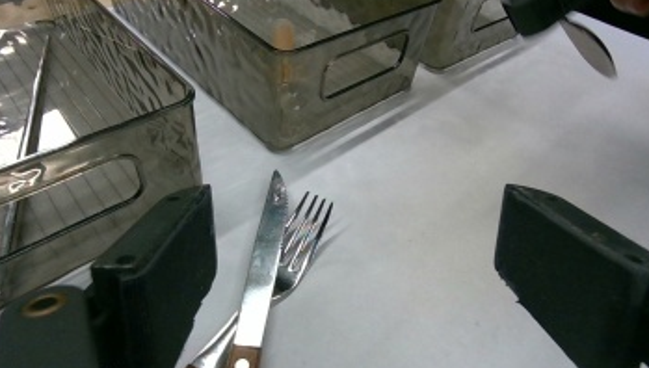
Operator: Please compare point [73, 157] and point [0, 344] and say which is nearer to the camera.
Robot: point [0, 344]
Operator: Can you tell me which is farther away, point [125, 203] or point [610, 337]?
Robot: point [125, 203]
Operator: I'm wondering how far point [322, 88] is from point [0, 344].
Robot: approx. 8.8 inches
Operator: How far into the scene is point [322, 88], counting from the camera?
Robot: approx. 10.1 inches
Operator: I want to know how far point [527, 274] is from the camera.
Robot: approx. 3.4 inches
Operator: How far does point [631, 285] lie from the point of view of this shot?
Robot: approx. 2.5 inches
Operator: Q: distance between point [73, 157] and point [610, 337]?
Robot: approx. 7.0 inches
